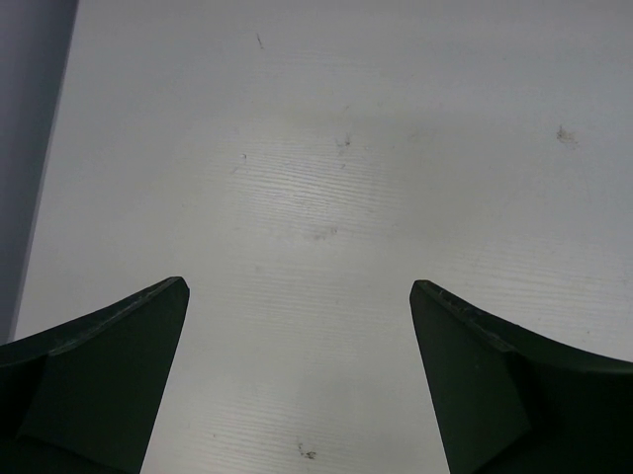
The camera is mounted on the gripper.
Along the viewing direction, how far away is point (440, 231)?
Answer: 33.9 cm
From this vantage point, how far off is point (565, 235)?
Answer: 33.0 cm
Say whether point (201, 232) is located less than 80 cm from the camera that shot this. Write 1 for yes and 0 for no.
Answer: 1
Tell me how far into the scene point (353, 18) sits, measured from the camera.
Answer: 36.8 cm
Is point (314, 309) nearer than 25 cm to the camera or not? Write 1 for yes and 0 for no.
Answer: 0
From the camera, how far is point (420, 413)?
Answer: 32.2 cm
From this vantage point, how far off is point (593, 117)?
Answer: 34.0 cm
